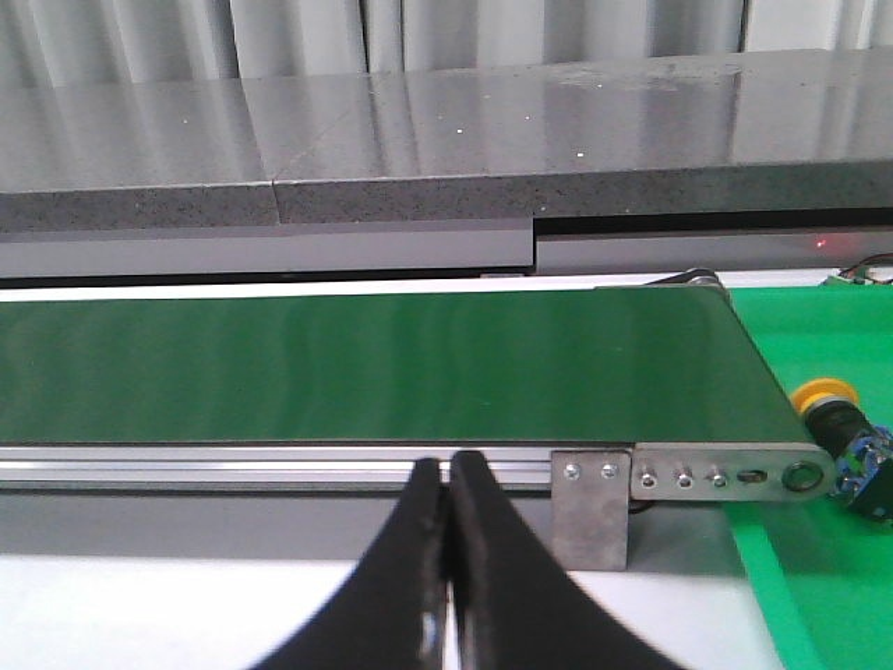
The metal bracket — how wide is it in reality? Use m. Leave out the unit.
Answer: 0.030
